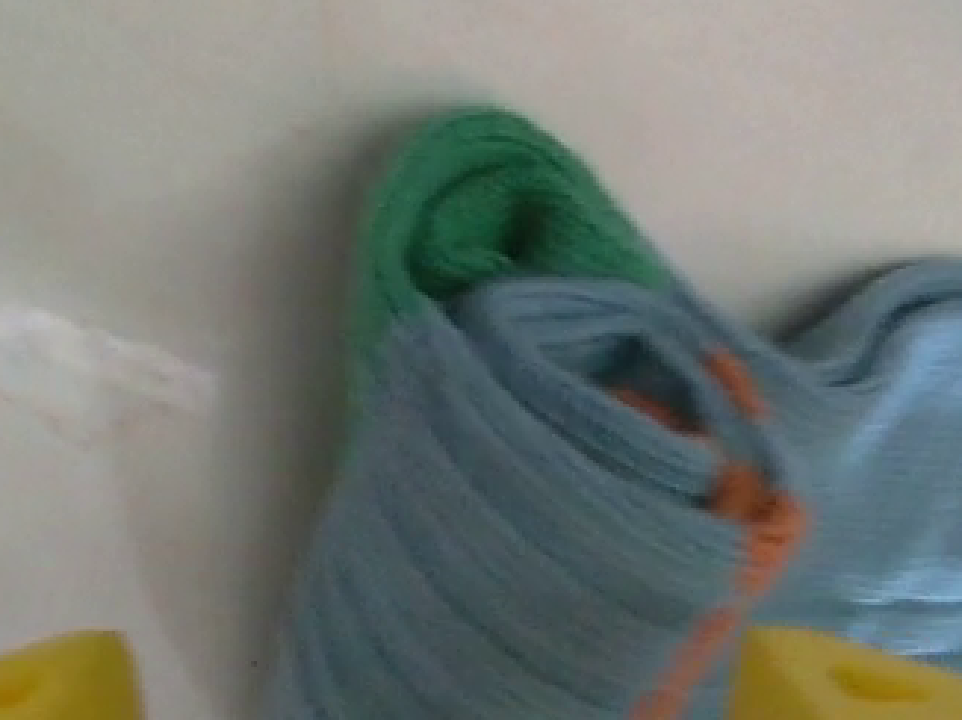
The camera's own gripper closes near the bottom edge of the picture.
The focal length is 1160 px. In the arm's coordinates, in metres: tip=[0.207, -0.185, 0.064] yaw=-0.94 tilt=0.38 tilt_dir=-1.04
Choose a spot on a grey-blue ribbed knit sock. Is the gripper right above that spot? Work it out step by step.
Grey-blue ribbed knit sock: pixel (529, 529)
Going straight down, the gripper lands at: (265, 372)
Offset right in the image ≈ 0.016 m
Offset up in the image ≈ 0.000 m
Image right, in the arm's axes = (cos(yaw), sin(yaw)) = (cos(-0.94), sin(-0.94)) = (0.590, -0.808)
Image up, in the arm's axes = (-sin(yaw), cos(yaw)) = (0.808, 0.590)
Move = offset right × image right + offset up × image up = 0.016 × (0.590, -0.808) + 0.000 × (0.808, 0.590) = (0.009, -0.013) m
Goal = tip + move = (0.207, -0.185) + (0.009, -0.013) = (0.216, -0.198) m
Length of the move = √(0.009² + (-0.013)²) = 0.016 m
Lined up (within 0.02 m)? 0.016 < 0.02, so yes
